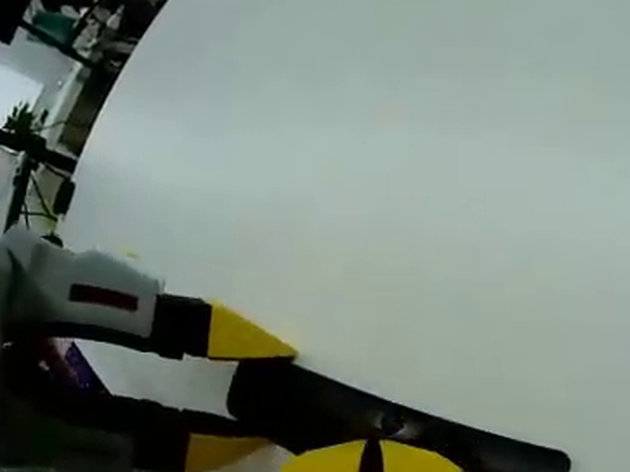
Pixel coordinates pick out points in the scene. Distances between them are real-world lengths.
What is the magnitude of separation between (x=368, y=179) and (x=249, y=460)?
6.22 inches

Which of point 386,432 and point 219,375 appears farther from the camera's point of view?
point 219,375

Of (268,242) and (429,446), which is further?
(268,242)

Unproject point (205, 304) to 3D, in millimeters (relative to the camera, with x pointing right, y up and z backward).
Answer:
(-44, -27, -141)

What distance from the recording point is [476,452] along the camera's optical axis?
101mm

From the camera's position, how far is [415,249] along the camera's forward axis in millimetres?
149

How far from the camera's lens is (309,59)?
0.771 feet

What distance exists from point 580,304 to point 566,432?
1.84 inches

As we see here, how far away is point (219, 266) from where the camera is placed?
0.22 metres

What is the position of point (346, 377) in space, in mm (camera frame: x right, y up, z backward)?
(12, -61, -149)

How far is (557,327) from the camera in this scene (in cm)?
10.5

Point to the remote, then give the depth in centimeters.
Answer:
(417, 431), 11.6 centimeters

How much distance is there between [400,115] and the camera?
0.17m

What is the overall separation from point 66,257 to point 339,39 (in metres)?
0.21

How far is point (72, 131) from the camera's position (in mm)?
1719

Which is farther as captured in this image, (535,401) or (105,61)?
(105,61)

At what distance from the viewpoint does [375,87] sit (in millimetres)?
190

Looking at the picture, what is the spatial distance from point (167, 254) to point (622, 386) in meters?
0.28
